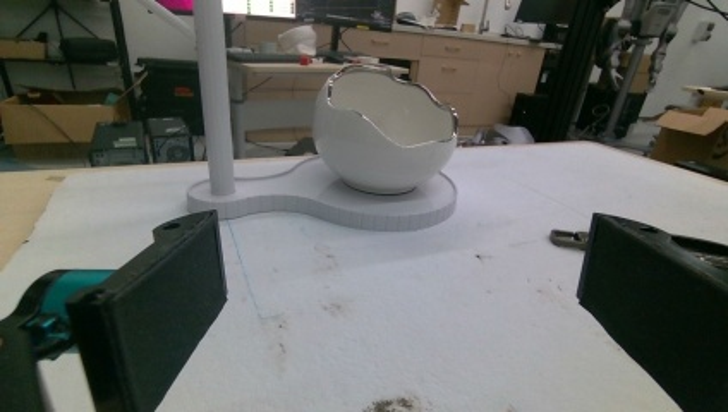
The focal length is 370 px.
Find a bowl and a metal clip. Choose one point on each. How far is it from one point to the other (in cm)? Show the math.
Bowl: pixel (395, 151), depth ≈ 30.0 cm
Metal clip: pixel (567, 239), depth ≈ 32.1 cm
Difference across the image ≈ 16.7 cm
Depth difference = 32.1 − 30.0 = 2.1 cm
Total distance = √(difference across the image² + depth difference²) = √(16.7² + 2.1²) = 16.8 cm
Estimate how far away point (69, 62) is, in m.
2.32
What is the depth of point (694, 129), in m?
2.00
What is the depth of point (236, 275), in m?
0.24
